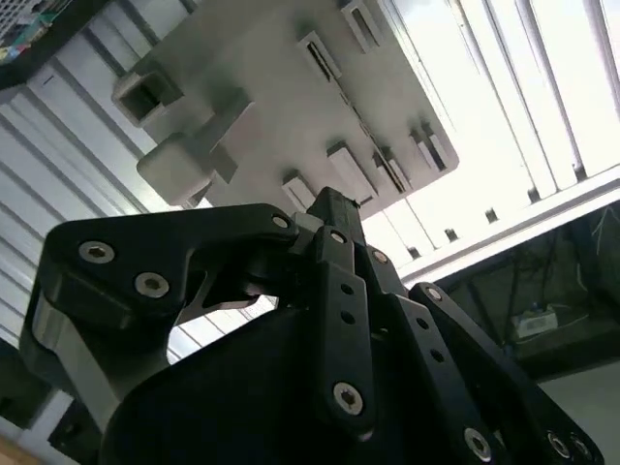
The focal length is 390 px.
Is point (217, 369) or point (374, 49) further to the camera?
point (374, 49)

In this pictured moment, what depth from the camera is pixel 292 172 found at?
1.097 feet

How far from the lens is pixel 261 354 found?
76 millimetres

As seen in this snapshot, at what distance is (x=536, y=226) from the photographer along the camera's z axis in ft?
1.177

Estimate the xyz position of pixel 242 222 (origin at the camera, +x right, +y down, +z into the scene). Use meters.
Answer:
(-0.018, -0.002, 0.108)

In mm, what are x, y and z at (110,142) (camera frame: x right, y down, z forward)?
(-175, -77, 337)

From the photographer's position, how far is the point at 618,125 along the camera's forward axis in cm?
30.9

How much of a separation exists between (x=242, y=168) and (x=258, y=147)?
0.024m

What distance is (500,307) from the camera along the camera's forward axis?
135.9 cm

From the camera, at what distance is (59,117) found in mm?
327

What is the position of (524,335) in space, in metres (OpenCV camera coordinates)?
(0.809, 0.397, 1.424)

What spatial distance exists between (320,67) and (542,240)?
4.015 feet

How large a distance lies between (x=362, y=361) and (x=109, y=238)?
57 millimetres

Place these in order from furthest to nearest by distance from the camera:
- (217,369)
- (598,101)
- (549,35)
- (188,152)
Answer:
(598,101), (549,35), (188,152), (217,369)

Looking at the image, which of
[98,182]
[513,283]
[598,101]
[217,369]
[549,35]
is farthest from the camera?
[513,283]

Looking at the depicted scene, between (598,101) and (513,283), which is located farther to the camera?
(513,283)

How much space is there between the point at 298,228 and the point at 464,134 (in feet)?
0.809

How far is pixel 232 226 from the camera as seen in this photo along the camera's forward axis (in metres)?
0.104

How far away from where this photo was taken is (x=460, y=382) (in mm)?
80

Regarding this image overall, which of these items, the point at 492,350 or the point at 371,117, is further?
the point at 371,117

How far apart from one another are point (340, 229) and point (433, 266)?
28.8cm

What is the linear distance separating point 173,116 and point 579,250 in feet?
4.497

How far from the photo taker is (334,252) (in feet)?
0.370
